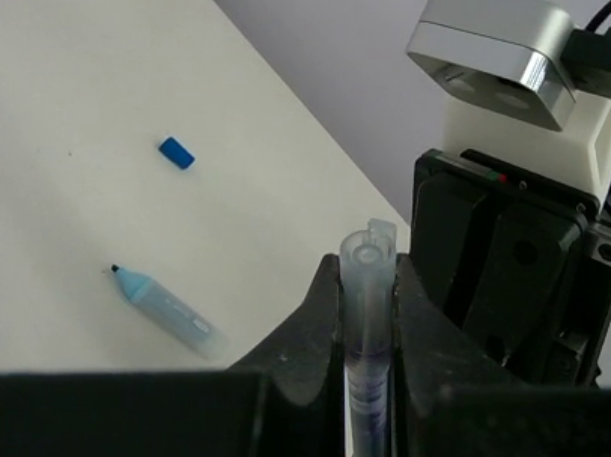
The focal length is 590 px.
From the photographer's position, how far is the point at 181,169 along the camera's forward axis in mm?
568

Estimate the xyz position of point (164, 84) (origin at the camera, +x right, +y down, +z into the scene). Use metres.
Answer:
(-0.149, -0.154, 0.641)

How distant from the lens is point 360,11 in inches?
32.49

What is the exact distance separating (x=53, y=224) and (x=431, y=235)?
0.331 meters

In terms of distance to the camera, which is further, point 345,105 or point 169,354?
point 345,105

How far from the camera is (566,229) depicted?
16.5cm

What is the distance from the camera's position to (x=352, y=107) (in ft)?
2.854

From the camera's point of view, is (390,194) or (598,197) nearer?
(598,197)

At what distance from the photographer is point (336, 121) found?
0.888 m

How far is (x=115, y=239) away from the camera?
1.526 feet

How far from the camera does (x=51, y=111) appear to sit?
50.8 centimetres

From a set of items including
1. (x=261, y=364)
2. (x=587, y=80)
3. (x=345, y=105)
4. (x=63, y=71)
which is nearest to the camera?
(x=261, y=364)

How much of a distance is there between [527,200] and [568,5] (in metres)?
0.642

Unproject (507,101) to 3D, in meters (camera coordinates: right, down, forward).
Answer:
(0.058, -0.036, 0.161)

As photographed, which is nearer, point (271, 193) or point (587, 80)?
point (587, 80)

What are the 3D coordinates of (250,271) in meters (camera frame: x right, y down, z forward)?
(-0.048, 0.038, 0.543)

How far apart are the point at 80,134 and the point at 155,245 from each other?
117 mm

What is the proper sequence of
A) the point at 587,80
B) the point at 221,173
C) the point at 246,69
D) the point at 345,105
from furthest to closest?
1. the point at 345,105
2. the point at 246,69
3. the point at 221,173
4. the point at 587,80

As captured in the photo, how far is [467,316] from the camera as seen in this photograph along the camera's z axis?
18.6cm

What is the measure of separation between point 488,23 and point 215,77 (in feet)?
1.998

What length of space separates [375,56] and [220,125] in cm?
29.1

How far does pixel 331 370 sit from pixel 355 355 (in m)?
0.051

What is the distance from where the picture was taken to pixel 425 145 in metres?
0.835
